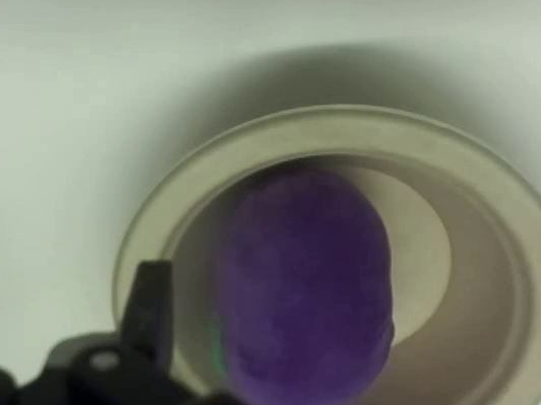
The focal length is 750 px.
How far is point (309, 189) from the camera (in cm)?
23.6
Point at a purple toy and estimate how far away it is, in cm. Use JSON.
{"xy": [303, 260], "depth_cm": 22.4}
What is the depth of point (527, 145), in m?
0.257
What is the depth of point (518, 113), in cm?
25.2
